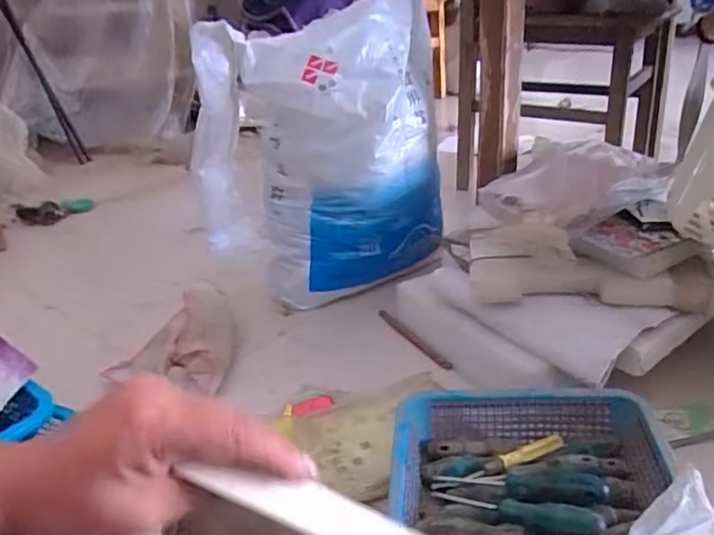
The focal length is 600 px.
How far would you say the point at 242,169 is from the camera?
0.969m

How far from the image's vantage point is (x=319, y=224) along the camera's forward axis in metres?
0.958

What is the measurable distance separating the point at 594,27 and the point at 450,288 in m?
1.329

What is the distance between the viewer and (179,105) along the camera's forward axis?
1.960 m

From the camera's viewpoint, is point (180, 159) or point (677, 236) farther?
point (180, 159)

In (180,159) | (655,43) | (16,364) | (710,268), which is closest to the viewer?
(16,364)

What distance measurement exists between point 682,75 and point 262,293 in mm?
1220

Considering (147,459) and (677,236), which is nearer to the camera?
(147,459)

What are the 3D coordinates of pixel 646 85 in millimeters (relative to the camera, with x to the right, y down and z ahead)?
(818, -516, 1619)

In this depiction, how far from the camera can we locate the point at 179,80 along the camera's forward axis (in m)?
1.892

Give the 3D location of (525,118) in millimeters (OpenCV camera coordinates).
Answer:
(440, -390, 1528)

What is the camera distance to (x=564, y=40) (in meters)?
1.803

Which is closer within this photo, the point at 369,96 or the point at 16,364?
the point at 16,364

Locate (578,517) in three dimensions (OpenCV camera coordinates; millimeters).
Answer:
(200, 226, 516)

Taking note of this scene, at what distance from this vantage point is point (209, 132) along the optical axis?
0.831m

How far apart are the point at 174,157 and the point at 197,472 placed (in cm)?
171.2

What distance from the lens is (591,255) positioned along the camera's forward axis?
0.754 meters

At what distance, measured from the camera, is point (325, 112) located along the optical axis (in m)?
0.841

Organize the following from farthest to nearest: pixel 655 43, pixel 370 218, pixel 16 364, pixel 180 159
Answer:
pixel 180 159 > pixel 655 43 > pixel 370 218 > pixel 16 364

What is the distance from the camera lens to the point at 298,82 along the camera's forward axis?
80.0 centimetres

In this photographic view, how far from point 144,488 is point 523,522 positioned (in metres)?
0.397

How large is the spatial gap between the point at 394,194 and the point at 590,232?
0.333 metres

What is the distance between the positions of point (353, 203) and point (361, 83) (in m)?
0.185
